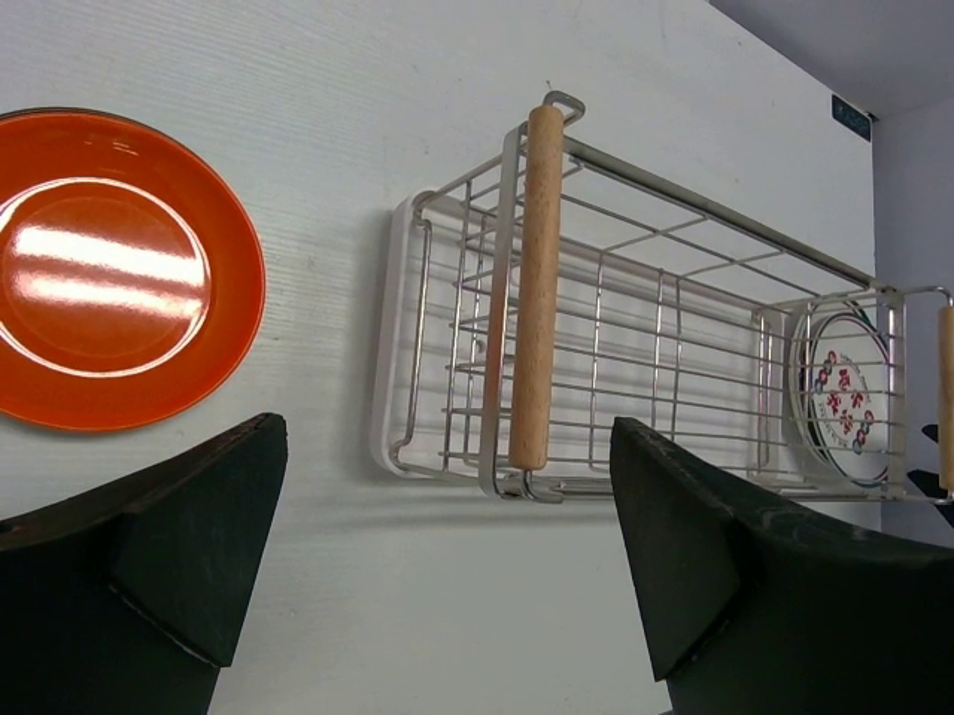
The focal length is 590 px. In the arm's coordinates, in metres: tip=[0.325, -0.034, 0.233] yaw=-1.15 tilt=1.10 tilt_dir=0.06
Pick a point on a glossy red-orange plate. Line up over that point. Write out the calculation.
Glossy red-orange plate: at (134, 271)
Where the gripper would land: (238, 425)
Gap right in the picture ≈ -0.057 m
Gap up in the picture ≈ 0.079 m
Picture right, in the arm's axes = (cos(yaw), sin(yaw)) = (cos(-1.15), sin(-1.15)) = (0.408, -0.913)
Picture up, in the arm's axes = (-sin(yaw), cos(yaw)) = (0.913, 0.408)
Move = gap right * picture right + gap up * picture up = -0.057 * (0.408, -0.913) + 0.079 * (0.913, 0.408) = (0.049, 0.084) m
Target = tip + move = (0.325, -0.034) + (0.049, 0.084) = (0.374, 0.050) m
Distance to move = sqrt(0.049^2 + 0.084^2) = 0.097 m
Lined up to begin with (within 0.02 m)? 0.097 >= 0.02, so no
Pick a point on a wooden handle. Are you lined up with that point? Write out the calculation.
Wooden handle: at (544, 127)
Where the gripper would land: (238, 425)
Gap right in the picture ≈ 0.071 m
Gap up in the picture ≈ 0.119 m
Picture right, in the arm's axes = (cos(yaw), sin(yaw)) = (cos(-1.15), sin(-1.15)) = (0.408, -0.913)
Picture up, in the arm's axes = (-sin(yaw), cos(yaw)) = (0.913, 0.408)
Move = gap right * picture right + gap up * picture up = 0.071 * (0.408, -0.913) + 0.119 * (0.913, 0.408) = (0.138, -0.016) m
Target = tip + move = (0.325, -0.034) + (0.138, -0.016) = (0.463, -0.050) m
Distance to move = sqrt(0.138^2 + (-0.016)^2) = 0.139 m
Lined up (within 0.02 m)? 0.139 >= 0.02, so no
